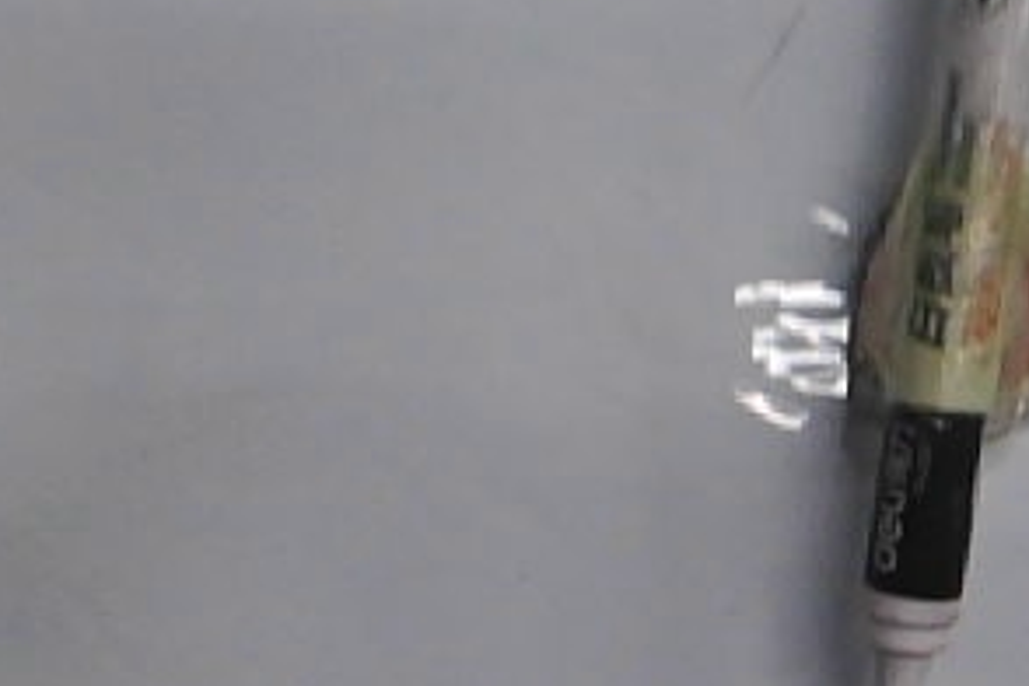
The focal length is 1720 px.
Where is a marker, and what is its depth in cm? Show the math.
Position in the image: (943, 365)
Edge pixels: (900, 296), (1001, 312)
Size in the image = sqrt((1001 - 900)**2 + (312 - 296)**2) = 102 px
Actual size ~ 1.4 cm
Depth = focal length * actual size / size in the image = 1720 * 1.4 / 102 = 23.6 cm
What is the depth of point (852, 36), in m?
0.244
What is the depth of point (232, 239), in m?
0.242
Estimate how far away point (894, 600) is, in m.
0.241
